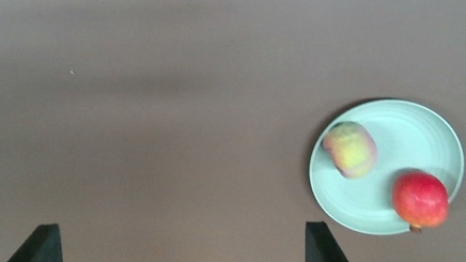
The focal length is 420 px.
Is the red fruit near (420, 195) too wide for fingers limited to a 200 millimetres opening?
no
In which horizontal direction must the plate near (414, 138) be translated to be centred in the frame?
left
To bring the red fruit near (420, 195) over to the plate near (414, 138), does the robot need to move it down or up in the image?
up
